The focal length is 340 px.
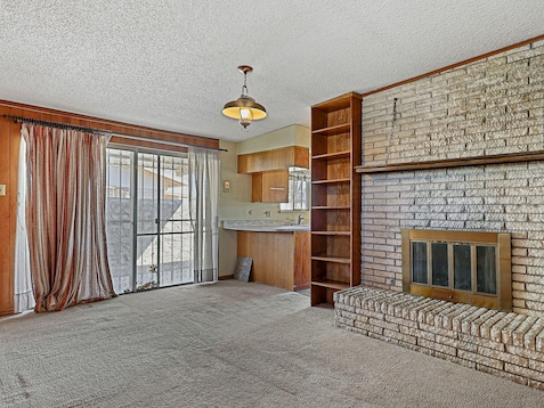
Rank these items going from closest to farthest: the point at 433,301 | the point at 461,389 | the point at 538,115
the point at 461,389 → the point at 538,115 → the point at 433,301

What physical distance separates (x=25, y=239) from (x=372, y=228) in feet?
14.0

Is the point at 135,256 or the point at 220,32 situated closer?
the point at 220,32

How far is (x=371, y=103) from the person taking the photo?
4022 mm

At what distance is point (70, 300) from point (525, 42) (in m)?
5.77

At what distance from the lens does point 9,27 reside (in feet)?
9.05

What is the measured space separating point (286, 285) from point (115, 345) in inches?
111

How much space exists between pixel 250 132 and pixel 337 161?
2.03 m

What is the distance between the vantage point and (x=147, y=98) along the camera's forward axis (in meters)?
4.26

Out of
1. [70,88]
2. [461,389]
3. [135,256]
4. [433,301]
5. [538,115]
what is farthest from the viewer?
[135,256]

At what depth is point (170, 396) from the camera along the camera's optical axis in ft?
7.62

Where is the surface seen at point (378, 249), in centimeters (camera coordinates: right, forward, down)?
(124, 385, 52)

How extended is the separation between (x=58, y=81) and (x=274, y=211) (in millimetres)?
3977

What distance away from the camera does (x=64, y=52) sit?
313 centimetres

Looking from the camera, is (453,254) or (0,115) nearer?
(453,254)

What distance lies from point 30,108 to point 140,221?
6.48 feet

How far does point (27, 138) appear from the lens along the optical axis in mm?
4539

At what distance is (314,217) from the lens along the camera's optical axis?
4.49 m

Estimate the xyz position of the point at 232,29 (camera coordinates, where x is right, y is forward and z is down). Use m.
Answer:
(-0.29, 2.68, -1.32)

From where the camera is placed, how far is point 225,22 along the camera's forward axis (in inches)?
102

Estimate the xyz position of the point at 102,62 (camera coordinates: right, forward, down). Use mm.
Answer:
(-1508, 3301, -1274)

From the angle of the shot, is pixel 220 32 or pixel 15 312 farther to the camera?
pixel 15 312

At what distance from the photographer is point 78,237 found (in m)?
4.81
